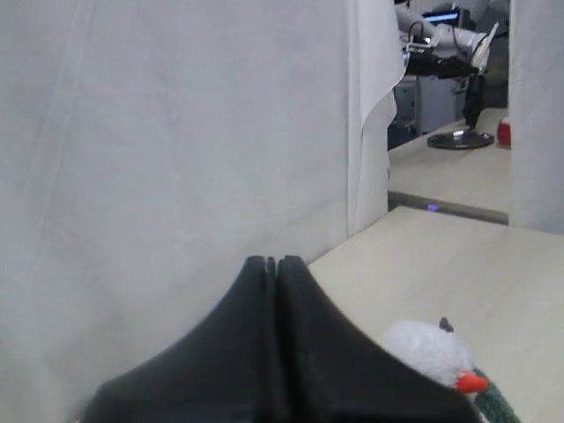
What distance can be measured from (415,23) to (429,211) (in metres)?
0.844

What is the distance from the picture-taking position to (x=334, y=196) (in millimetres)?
1062

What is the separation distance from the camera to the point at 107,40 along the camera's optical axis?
62.4 cm

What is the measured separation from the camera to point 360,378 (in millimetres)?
60

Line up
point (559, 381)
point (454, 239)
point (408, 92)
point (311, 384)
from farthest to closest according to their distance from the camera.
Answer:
point (408, 92)
point (454, 239)
point (559, 381)
point (311, 384)

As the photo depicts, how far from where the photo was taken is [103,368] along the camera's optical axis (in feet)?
2.252

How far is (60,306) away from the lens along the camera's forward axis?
2.048ft

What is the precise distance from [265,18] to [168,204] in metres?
0.392

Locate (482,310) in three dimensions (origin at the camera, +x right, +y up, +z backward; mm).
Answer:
(359, -211, -778)

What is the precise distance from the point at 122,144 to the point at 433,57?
1.392 meters

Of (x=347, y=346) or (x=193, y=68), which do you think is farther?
(x=193, y=68)

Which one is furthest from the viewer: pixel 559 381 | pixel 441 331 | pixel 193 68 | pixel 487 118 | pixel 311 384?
pixel 487 118

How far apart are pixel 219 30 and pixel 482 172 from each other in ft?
3.780

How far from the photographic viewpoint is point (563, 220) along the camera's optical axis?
42.05 inches

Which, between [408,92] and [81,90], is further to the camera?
[408,92]

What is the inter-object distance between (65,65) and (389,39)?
0.799 m

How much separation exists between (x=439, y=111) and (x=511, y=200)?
242.5 cm

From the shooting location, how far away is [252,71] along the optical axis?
81.5cm

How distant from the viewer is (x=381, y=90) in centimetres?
111.1

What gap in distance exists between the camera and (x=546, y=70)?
3.323 ft

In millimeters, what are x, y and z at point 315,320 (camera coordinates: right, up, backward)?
(7, -24, -81)

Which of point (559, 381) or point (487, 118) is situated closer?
point (559, 381)

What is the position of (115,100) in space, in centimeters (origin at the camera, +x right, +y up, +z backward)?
(-24.3, 13.5, -64.1)
